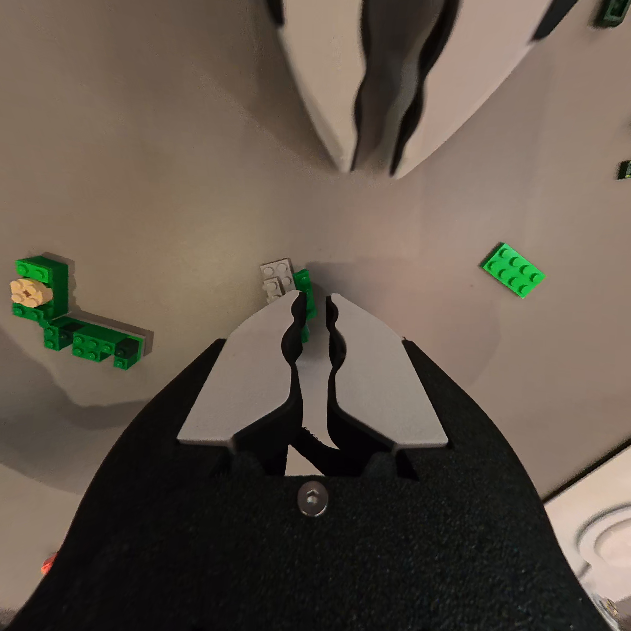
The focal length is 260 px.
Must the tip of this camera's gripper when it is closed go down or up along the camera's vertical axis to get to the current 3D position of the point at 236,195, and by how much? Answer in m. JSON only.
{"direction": "up", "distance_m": 0.054}

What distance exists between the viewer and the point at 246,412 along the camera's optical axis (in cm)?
6.9

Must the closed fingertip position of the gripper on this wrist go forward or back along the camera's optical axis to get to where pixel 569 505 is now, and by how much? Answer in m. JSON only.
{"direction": "forward", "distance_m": 0.070}

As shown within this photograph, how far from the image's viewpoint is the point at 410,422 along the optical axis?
0.067m

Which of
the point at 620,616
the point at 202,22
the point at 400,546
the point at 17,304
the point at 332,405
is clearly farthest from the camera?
the point at 620,616

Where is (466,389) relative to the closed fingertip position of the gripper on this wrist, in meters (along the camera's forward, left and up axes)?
(0.037, -0.103, -0.060)

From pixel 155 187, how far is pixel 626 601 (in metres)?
0.544

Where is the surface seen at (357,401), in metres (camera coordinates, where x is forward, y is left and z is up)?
(0.073, -0.011, -0.024)

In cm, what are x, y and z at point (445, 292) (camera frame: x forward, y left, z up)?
(15.6, -7.6, 1.4)

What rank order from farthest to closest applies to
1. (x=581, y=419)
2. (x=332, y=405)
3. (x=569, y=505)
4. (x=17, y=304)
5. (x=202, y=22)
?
(x=569, y=505) > (x=581, y=419) > (x=17, y=304) > (x=202, y=22) > (x=332, y=405)

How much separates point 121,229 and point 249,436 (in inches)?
5.75

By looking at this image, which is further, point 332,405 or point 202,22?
point 202,22

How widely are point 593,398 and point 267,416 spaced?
9.12 inches

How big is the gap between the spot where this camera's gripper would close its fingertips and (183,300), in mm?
83

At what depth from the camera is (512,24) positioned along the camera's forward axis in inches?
2.67

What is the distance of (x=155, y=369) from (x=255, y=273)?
100 mm

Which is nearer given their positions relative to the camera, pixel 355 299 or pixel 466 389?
pixel 355 299

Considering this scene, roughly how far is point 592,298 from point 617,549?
231mm

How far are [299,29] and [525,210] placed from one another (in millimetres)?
133

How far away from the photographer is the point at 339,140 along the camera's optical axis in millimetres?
101

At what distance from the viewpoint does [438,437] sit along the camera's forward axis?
0.064 m

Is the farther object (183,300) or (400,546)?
(183,300)

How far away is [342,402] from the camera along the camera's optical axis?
7.2 centimetres

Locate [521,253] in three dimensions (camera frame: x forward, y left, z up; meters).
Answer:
(0.146, -0.113, 0.034)

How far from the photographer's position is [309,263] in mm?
152

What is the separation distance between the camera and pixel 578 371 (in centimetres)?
17.2

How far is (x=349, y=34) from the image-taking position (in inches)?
2.89
